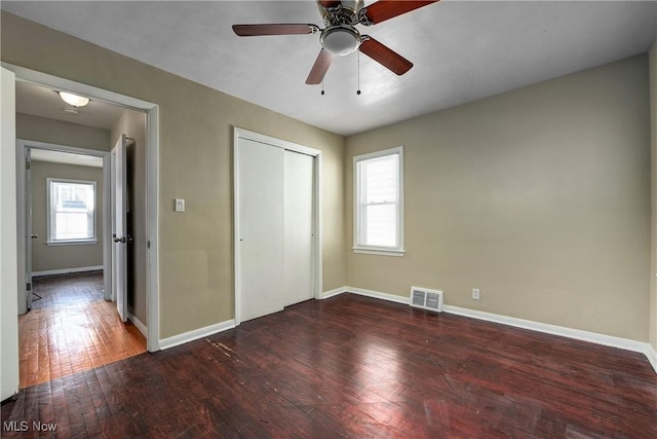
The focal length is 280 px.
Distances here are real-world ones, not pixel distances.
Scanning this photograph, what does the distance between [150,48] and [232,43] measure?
2.37ft

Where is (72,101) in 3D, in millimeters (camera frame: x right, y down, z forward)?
(-2806, -1293, 3078)

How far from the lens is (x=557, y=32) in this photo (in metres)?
2.18

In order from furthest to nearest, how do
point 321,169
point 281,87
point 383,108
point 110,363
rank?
1. point 321,169
2. point 383,108
3. point 281,87
4. point 110,363

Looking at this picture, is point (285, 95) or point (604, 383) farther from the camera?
point (285, 95)

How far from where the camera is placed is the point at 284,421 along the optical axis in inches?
67.1

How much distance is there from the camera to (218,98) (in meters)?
3.12

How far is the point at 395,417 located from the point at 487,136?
3.11m

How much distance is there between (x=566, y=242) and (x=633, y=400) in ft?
4.73

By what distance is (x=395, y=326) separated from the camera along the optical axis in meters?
3.20

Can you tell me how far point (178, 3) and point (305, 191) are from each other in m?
2.71

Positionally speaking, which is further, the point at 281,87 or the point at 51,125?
the point at 51,125

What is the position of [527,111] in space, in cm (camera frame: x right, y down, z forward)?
(217, -118, 307)

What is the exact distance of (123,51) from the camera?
7.90 ft

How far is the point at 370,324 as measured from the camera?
327cm

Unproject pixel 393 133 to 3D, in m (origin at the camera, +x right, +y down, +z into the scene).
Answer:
(0.98, -1.29, 4.20)

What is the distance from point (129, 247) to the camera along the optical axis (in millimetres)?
3494

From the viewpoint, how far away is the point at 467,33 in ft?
7.14

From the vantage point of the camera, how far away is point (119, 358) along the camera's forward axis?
2488 mm

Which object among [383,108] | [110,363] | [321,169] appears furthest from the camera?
[321,169]

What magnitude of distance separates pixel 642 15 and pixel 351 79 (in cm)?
218

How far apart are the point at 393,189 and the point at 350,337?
2.29 metres

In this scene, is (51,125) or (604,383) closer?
(604,383)
